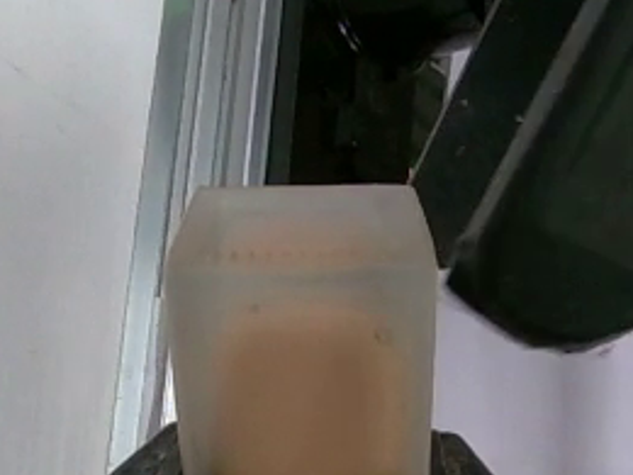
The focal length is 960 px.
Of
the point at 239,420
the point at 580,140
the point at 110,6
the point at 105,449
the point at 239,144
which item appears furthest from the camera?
the point at 239,144

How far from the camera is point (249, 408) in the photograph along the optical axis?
11.4 centimetres

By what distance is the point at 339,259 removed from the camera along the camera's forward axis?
0.358 ft

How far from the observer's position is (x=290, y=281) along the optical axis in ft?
0.357

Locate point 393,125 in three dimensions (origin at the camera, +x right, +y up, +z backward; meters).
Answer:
(0.031, 0.044, -0.388)

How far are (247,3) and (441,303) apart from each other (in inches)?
5.97

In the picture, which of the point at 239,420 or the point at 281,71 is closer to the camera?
the point at 239,420

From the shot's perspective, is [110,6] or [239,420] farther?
[110,6]

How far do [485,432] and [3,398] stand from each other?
242 millimetres

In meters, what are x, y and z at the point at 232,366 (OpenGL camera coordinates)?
(-0.010, -0.015, -0.112)

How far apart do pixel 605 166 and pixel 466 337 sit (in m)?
0.356

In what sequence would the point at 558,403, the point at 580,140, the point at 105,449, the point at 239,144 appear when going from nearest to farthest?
the point at 580,140
the point at 105,449
the point at 239,144
the point at 558,403

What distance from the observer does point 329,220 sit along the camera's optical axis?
12.0 centimetres

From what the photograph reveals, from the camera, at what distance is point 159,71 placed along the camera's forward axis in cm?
31.5

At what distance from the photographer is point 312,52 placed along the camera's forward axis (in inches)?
14.08

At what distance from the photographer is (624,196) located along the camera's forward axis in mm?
78

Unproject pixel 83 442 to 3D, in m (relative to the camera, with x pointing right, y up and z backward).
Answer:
(-0.067, -0.059, -0.272)

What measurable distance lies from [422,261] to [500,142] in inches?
2.32

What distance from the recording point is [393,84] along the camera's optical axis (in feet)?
1.271

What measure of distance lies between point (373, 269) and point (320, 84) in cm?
25.7

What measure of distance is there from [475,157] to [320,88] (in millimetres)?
200

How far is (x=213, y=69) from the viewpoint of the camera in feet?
1.092
